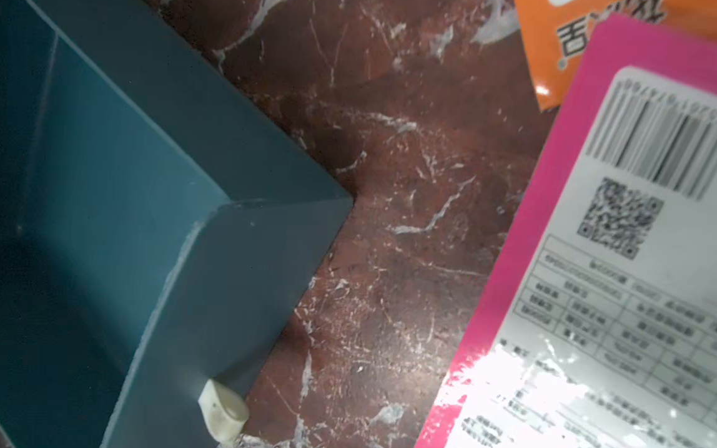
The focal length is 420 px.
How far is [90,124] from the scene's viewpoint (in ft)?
0.849

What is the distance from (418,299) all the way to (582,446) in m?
0.071

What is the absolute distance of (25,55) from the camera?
0.255 m

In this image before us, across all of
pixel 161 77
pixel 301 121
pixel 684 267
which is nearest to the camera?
pixel 684 267

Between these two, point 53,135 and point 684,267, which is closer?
point 684,267

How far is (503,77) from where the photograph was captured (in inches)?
5.24

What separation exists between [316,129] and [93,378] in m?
0.194

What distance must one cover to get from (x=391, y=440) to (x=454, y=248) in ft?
0.271

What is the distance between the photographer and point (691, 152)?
0.097 m

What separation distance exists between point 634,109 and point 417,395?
119 millimetres

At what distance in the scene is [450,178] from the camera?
0.480 ft

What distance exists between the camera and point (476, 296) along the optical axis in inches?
5.69

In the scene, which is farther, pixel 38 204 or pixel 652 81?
pixel 38 204

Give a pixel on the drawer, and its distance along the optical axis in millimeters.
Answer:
[54,211], 291 millimeters

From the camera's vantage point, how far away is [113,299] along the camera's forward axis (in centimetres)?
26.9

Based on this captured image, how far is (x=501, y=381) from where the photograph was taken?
0.432 feet

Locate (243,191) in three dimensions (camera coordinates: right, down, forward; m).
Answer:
(-0.031, -0.008, 0.126)

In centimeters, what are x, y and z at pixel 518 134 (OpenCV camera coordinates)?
(5.2, -2.7, 13.2)
